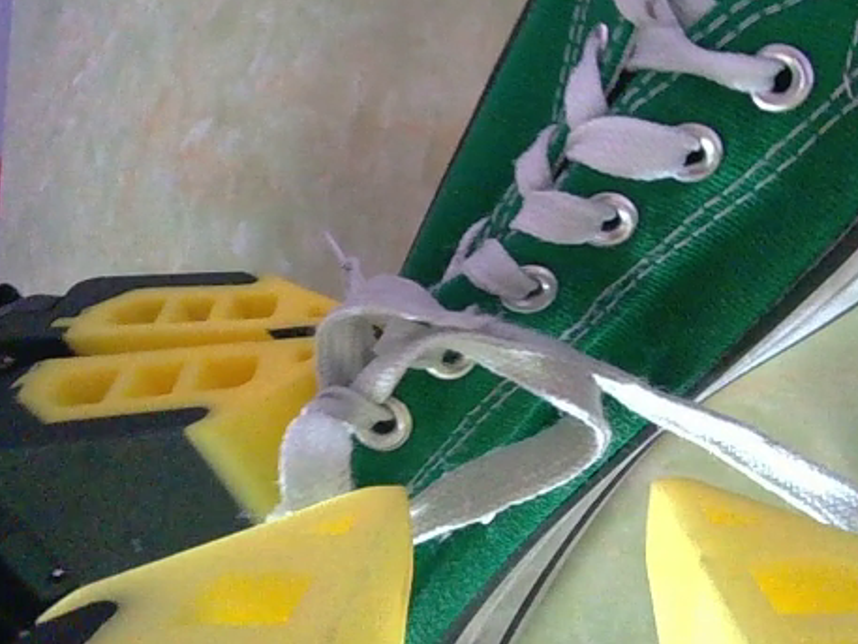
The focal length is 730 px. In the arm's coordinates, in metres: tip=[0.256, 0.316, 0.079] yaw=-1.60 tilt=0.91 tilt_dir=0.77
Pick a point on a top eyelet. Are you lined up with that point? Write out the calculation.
Top eyelet: at (796, 79)
Going straight down, the gripper lands at: (759, 452)
Error right in the picture ≈ 0.028 m
Error up in the picture ≈ 0.058 m
Picture right, in the arm's axes = (cos(yaw), sin(yaw)) = (cos(-1.60), sin(-1.60)) = (-0.029, -1.000)
Picture up, in the arm's axes = (-sin(yaw), cos(yaw)) = (1.000, -0.029)
Move = error right × picture right + error up × picture up = 0.028 × (-0.029, -1.000) + 0.058 × (1.000, -0.029) = (0.057, -0.030) m
New position = tip + move = (0.256, 0.316) + (0.057, -0.030) = (0.313, 0.286) m
Distance to move = √(0.057² + (-0.030)²) = 0.064 m
Lined up (within 0.02 m)? 0.064 ≥ 0.02, so no
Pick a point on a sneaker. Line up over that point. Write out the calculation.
Sneaker: at (813, 19)
Going straight down, the gripper lands at: (759, 452)
Error right in the picture ≈ 0.032 m
Error up in the picture ≈ 0.065 m
Picture right, in the arm's axes = (cos(yaw), sin(yaw)) = (cos(-1.60), sin(-1.60)) = (-0.029, -1.000)
Picture up, in the arm's axes = (-sin(yaw), cos(yaw)) = (1.000, -0.029)
Move = error right × picture right + error up × picture up = 0.032 × (-0.029, -1.000) + 0.065 × (1.000, -0.029) = (0.064, -0.034) m
New position = tip + move = (0.256, 0.316) + (0.064, -0.034) = (0.320, 0.282) m
Distance to move = √(0.064² + (-0.034)²) = 0.072 m
Lined up before moving (within 0.02 m)? 0.072 ≥ 0.02, so no
